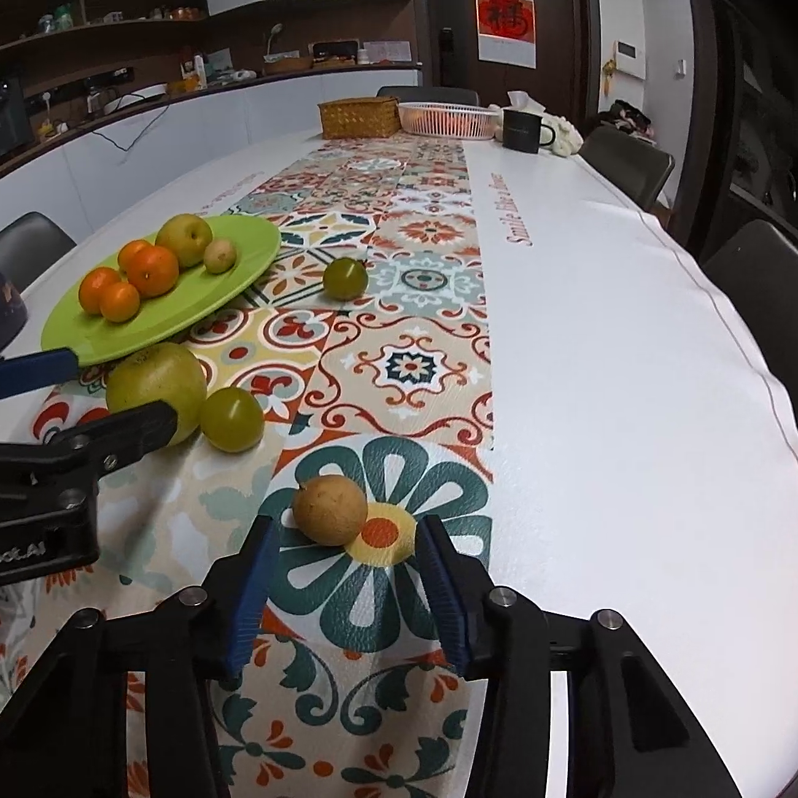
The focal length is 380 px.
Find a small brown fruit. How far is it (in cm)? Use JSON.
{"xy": [329, 505], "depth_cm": 12.2}
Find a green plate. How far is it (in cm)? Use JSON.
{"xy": [199, 292], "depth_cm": 25.6}
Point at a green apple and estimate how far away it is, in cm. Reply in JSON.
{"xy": [186, 234], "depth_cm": 25.8}
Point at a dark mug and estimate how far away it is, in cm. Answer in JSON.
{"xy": [520, 134], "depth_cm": 55.8}
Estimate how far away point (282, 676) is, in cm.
10.8
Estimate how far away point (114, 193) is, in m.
0.909
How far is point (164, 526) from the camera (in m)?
0.147
